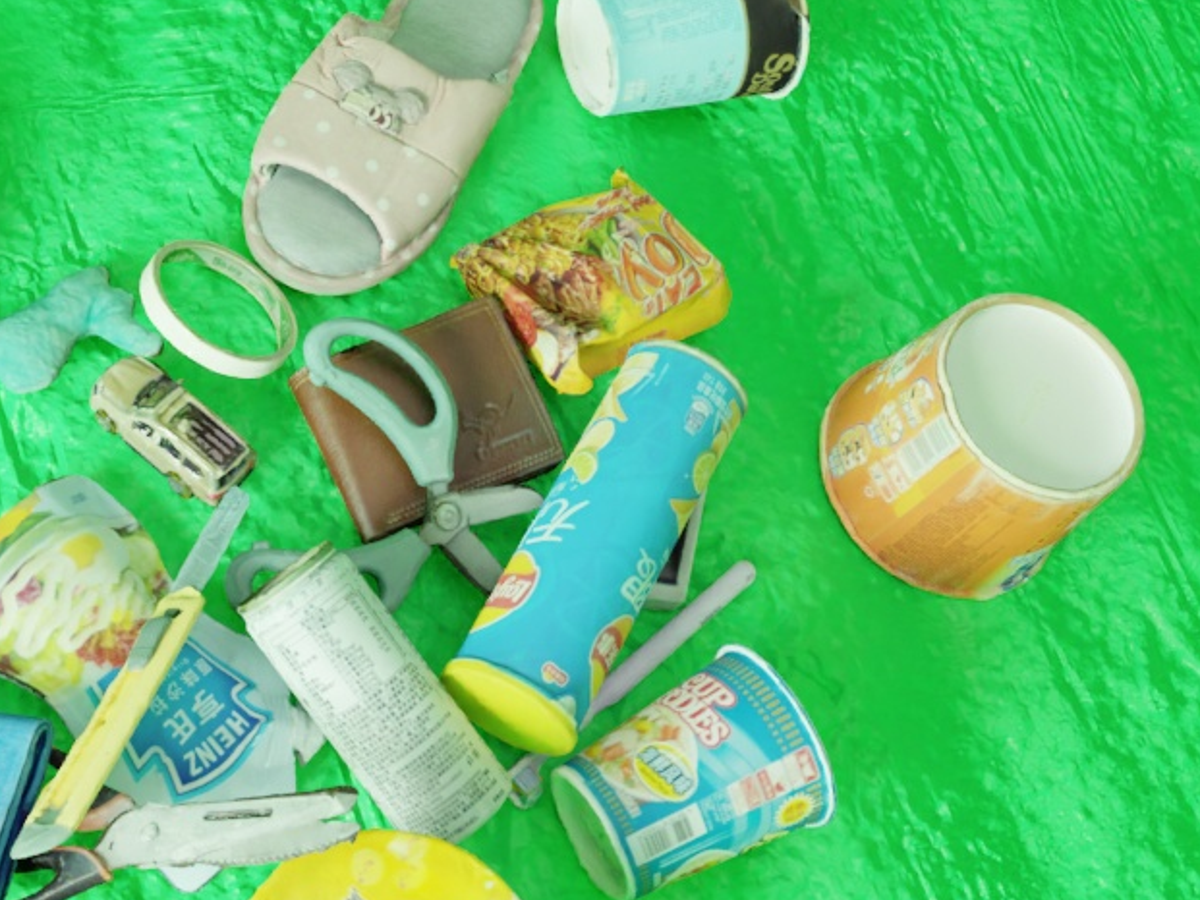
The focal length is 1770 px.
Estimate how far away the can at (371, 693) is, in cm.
82.6
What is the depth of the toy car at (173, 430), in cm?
89.0
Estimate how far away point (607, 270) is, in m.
0.955
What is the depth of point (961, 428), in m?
0.905
